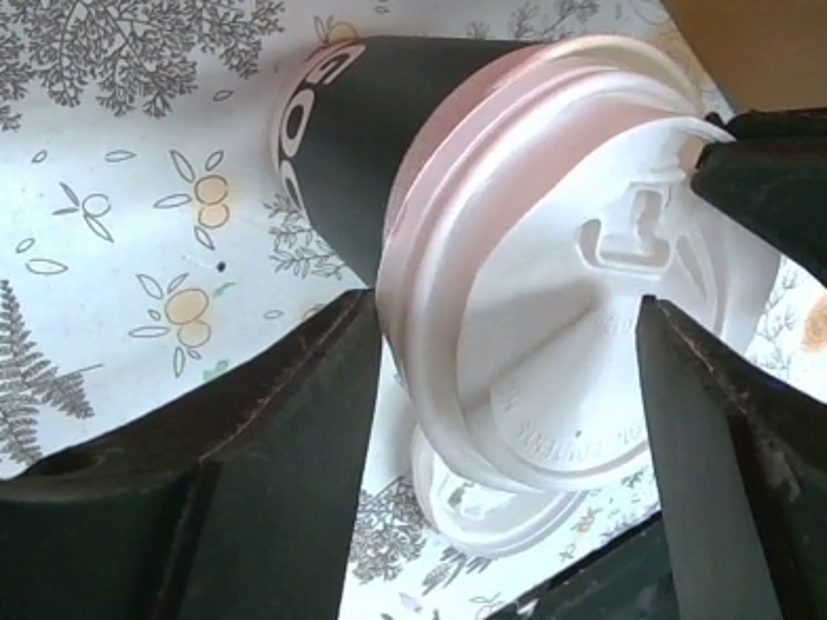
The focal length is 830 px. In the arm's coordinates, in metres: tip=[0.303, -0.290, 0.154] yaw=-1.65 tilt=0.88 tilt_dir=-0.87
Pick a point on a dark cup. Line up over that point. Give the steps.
Dark cup: pixel (361, 100)
Where the gripper would land: (509, 314)
Error right in the picture: about 0.017 m (as if seen from straight overhead; perspective puts the point's pixel left of the landing spot)
Error up in the picture: about 0.026 m
Picture right, in the arm's axes = (cos(yaw), sin(yaw)) = (cos(-1.65), sin(-1.65)) = (-0.079, -0.997)
Picture up, in the arm's axes = (-sin(yaw), cos(yaw)) = (0.997, -0.079)
Move = error right * picture right + error up * picture up = 0.017 * (-0.079, -0.997) + 0.026 * (0.997, -0.079) = (0.025, -0.019) m
Goal = tip + move = (0.303, -0.290) + (0.025, -0.019) = (0.328, -0.309) m
Length of the move = sqrt(0.025^2 + (-0.019)^2) = 0.031 m
Lined up to begin with (within 0.02 m)? 0.031 >= 0.02, so no
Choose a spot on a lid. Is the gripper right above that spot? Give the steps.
Lid: pixel (484, 521)
Where the gripper would land: (509, 314)
Error right in the picture: about 0.083 m (as if seen from straight overhead; perspective puts the point's pixel left of the landing spot)
Error up in the picture: about -0.157 m
Picture right, in the arm's axes = (cos(yaw), sin(yaw)) = (cos(-1.65), sin(-1.65)) = (-0.079, -0.997)
Picture up, in the arm's axes = (-sin(yaw), cos(yaw)) = (0.997, -0.079)
Move = error right * picture right + error up * picture up = 0.083 * (-0.079, -0.997) + (-0.157) * (0.997, -0.079) = (-0.163, -0.070) m
Goal = tip + move = (0.303, -0.290) + (-0.163, -0.070) = (0.140, -0.360) m
Length of the move = sqrt((-0.163)^2 + (-0.070)^2) = 0.177 m
Lined up (within 0.02 m)? 0.177 >= 0.02, so no
